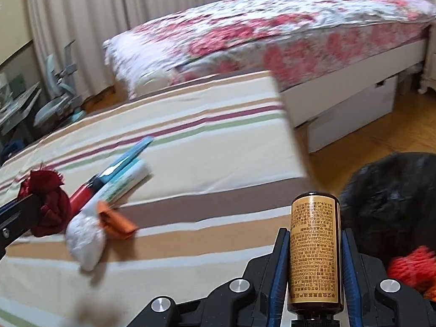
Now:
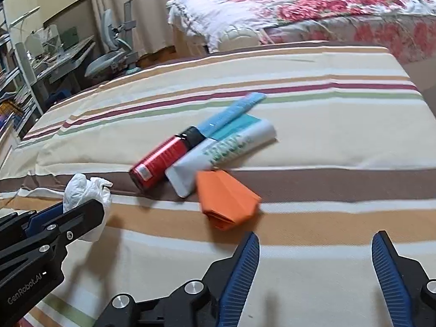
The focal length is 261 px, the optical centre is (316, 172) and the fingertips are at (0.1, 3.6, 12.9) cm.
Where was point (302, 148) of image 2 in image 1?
[169, 181]
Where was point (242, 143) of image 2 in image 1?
[125, 182]
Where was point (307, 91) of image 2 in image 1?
[184, 129]
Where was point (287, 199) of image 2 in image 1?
[149, 225]
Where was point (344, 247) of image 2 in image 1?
[182, 258]
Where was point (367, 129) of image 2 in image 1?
[219, 157]
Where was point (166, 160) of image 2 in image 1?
[78, 204]
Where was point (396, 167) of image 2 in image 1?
[237, 186]
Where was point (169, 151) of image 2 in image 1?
[80, 197]
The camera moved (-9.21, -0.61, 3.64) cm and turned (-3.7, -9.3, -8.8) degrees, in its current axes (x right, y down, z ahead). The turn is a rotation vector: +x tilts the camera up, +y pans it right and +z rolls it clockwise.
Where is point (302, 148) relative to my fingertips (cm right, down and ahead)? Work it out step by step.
Match in image 1: (169, 181)
Lens distortion: too large to triangulate
Depth ≈ 20.5 cm
Right of the camera = (x − centre x) × depth ÷ focal length = (302 − 316) × 20.5 ÷ 261 = -1.1 cm
Down from the camera = (y − centre y) × depth ÷ focal length = (148 − 172) × 20.5 ÷ 261 = -1.9 cm
From the fingertips = (right, down, depth) − fingertips = (-1.1, -1.9, 20.5) − (0.1, 3.6, 12.9) = (-1.2, -5.5, 7.6) cm
Between the fingers? no
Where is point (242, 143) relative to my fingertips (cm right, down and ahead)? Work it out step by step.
Match in image 1: (125, 182)
Lens distortion: too large to triangulate
Depth ≈ 19.5 cm
Right of the camera ≈ -5.7 cm
Down from the camera ≈ -2.3 cm
From the fingertips = (right, down, depth) − fingertips = (-5.7, -2.3, 19.5) − (0.1, 3.6, 12.9) = (-5.8, -5.9, 6.6) cm
Between the fingers? no
